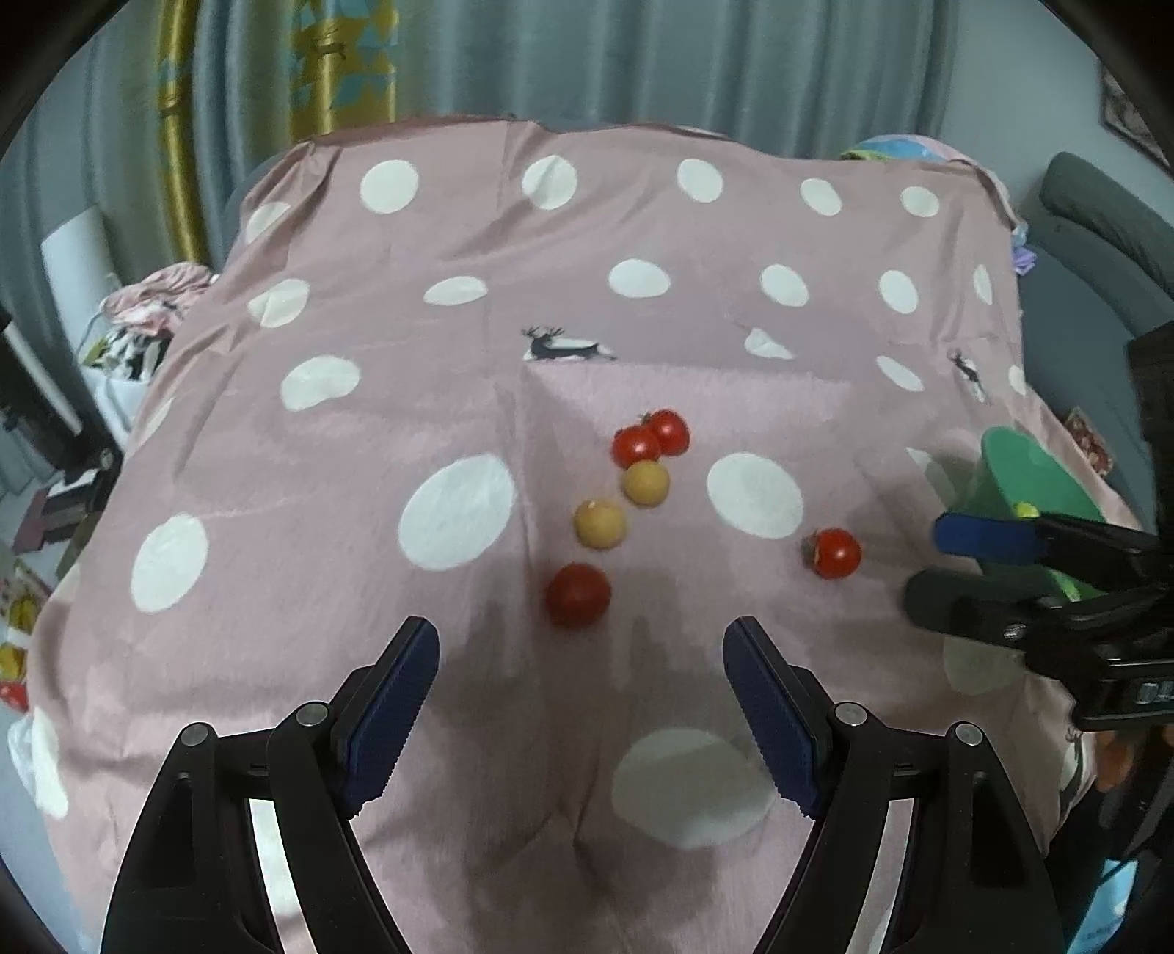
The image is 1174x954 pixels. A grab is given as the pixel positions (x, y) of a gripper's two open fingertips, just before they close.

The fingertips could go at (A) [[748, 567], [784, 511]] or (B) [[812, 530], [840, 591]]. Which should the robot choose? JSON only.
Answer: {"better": "B", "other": "misses"}

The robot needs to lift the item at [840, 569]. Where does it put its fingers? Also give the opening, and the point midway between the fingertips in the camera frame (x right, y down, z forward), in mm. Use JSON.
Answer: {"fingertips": [[793, 519], [868, 600]], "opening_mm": 67, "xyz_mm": [143, 34, 232]}

